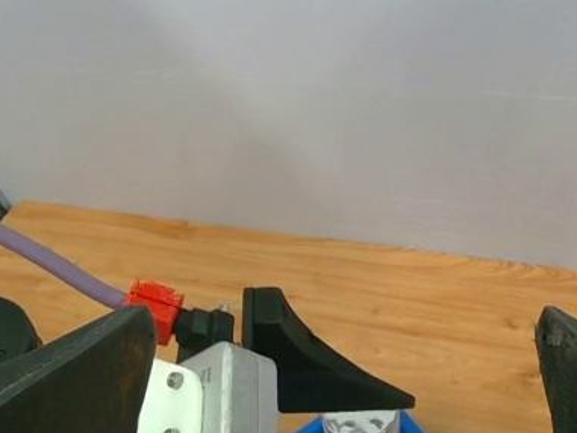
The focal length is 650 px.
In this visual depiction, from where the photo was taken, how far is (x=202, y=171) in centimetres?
81.0

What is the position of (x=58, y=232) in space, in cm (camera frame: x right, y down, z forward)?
(-30.9, 2.2, 92.5)

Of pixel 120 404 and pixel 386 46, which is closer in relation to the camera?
pixel 120 404

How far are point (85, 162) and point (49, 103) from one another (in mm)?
93

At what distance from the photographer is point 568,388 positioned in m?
0.12

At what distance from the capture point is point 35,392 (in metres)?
0.10

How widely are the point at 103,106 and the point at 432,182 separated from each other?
0.39 meters

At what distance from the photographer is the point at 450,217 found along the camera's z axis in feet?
2.38

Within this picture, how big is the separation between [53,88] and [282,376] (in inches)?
22.77

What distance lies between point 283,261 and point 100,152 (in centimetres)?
26.6

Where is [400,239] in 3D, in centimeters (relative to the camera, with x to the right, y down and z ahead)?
(13.7, 2.9, 78.1)

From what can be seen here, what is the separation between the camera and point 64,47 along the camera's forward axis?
2.405 feet

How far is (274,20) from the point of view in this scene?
0.62 metres

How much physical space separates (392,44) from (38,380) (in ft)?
1.76

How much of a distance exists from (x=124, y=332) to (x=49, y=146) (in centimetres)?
78.9

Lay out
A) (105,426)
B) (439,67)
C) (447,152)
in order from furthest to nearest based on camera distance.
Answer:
(447,152), (439,67), (105,426)

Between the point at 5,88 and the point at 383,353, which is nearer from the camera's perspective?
the point at 383,353

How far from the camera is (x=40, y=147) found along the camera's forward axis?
0.88m

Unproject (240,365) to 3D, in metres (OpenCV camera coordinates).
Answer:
(-0.016, 0.051, 0.224)

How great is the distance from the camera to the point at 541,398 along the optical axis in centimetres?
62.1

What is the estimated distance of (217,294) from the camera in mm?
797

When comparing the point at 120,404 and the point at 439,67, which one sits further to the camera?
the point at 439,67

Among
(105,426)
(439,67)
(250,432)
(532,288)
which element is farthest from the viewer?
(532,288)
